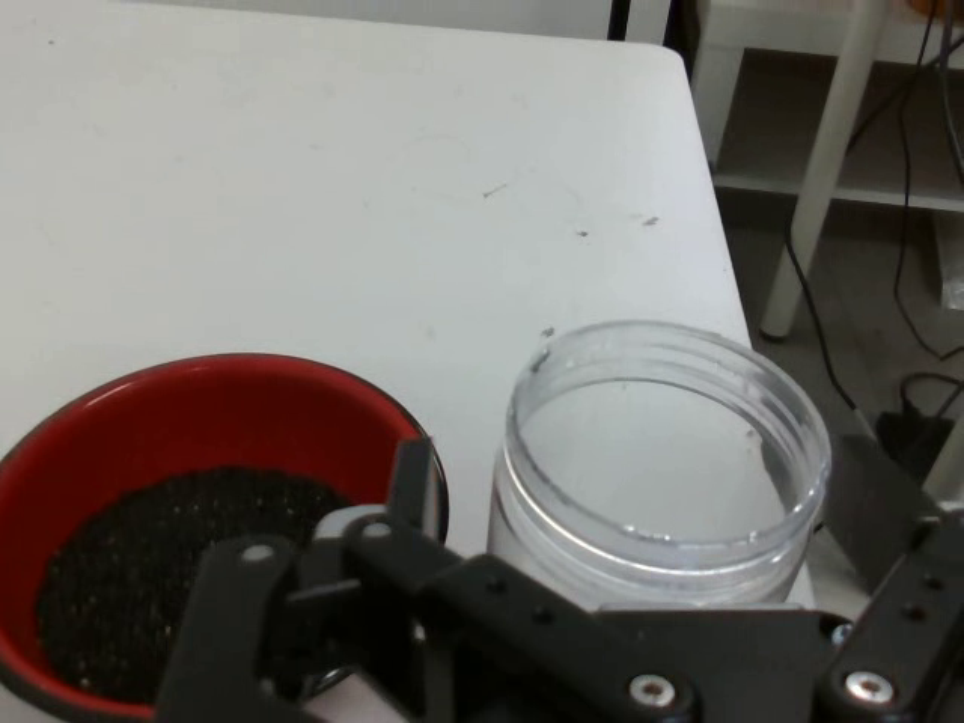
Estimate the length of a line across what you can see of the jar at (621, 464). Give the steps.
Physical size ≈ 5.8 cm
Endpoints: (505, 438), (818, 508)
Apparent size = √((818 - 505)² + (508 - 438)²) = 321 px
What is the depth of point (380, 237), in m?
0.535
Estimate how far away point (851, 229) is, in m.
1.578
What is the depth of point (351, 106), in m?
0.660
